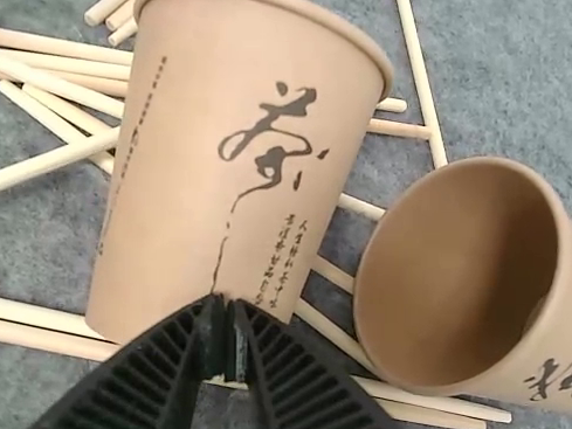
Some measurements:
Work out whether the surface at (23, 279) or the surface at (197, 64) is the more distant one. surface at (23, 279)
quick q: the surface at (54, 387) farther from cam than the surface at (314, 386)? Answer yes or no. Yes.
which one closer to camera, the surface at (77, 371) or the surface at (254, 135)? surface at (254, 135)
What's the camera's distance to the surface at (242, 63), in metres? 0.111
Find the distance between the surface at (314, 386) and the surface at (54, 387). Answer in metres. 0.087
The surface at (254, 135) is how far from the surface at (23, 279), in metres? 0.087
